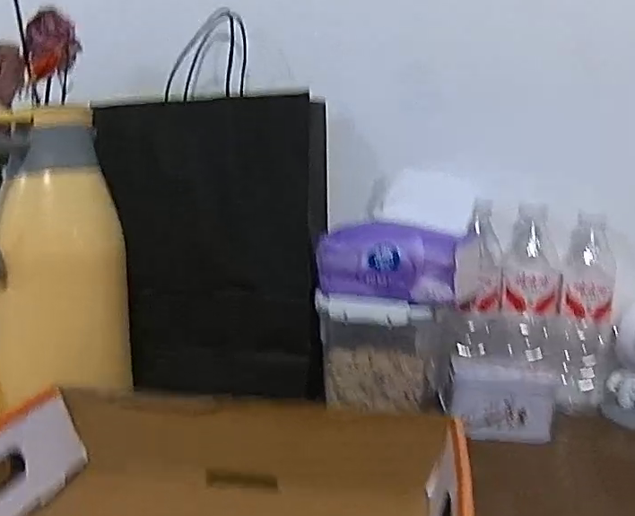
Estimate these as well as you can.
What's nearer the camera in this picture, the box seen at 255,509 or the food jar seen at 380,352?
Closer: the box

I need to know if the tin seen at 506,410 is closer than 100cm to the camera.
yes

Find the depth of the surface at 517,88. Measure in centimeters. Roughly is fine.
Somewhere near 71cm.

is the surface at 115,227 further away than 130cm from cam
no

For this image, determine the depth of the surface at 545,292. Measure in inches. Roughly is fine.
I'd estimate 27in.

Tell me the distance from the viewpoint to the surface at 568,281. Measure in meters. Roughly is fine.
Somewhere near 0.68m.

